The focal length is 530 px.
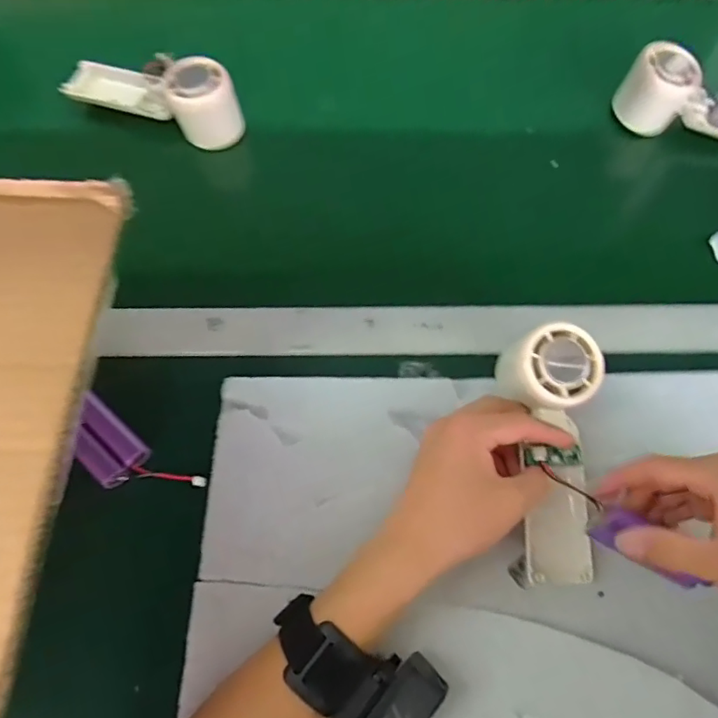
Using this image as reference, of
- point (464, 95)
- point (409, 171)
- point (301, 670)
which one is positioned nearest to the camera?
point (301, 670)

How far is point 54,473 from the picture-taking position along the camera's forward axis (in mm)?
230

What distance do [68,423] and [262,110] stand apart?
20.88 inches

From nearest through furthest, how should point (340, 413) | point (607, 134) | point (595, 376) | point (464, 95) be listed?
point (595, 376) → point (340, 413) → point (607, 134) → point (464, 95)

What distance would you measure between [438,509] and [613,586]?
139 millimetres

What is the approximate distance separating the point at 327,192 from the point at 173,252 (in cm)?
19.7

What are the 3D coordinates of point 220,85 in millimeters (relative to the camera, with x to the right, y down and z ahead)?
(-120, -238, 476)

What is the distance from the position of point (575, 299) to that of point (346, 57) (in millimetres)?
378

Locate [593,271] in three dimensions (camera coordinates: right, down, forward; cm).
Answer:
(22.2, -8.2, 48.9)

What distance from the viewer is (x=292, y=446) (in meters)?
0.381

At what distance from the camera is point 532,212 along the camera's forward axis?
0.524m

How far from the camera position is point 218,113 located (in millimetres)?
486

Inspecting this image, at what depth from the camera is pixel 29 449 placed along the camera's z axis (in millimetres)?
231

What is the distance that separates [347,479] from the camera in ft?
1.214

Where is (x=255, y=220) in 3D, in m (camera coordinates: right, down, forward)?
(-0.126, -0.171, 0.673)

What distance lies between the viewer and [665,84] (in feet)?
1.479

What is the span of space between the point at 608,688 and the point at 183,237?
1.964 feet

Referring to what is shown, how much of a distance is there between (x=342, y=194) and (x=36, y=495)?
0.512 metres

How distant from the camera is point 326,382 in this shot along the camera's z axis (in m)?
0.400

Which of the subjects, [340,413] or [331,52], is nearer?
[340,413]

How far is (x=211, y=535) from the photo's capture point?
362 millimetres

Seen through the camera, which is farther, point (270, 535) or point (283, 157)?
point (283, 157)

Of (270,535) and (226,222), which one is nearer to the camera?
(270,535)
